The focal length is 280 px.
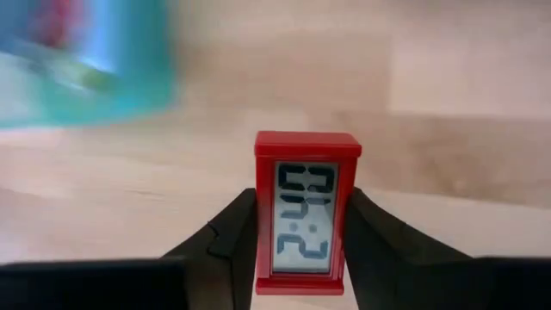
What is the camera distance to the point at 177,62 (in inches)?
7.49

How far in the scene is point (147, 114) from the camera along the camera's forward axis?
0.205 meters

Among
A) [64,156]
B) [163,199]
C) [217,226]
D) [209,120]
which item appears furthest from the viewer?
[64,156]

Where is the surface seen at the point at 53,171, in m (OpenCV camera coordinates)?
(-0.198, 0.017, 0.248)

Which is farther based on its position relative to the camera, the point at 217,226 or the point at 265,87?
the point at 265,87

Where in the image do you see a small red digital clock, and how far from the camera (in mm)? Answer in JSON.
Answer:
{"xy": [307, 211], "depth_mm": 96}

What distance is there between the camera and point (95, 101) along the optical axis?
20.8cm

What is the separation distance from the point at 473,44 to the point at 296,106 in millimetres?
94

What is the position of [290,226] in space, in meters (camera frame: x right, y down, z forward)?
(0.006, 0.026, 0.098)

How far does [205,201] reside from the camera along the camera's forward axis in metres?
0.202

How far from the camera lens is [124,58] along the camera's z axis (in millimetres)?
175

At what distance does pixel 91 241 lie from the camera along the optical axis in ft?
0.815

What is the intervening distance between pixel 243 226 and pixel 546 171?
156 mm

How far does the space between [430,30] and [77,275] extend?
16.8cm

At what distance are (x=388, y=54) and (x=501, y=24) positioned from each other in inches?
1.99

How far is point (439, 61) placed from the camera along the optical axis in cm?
14.2

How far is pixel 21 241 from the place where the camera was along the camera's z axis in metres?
0.281

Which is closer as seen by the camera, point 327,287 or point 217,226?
point 217,226
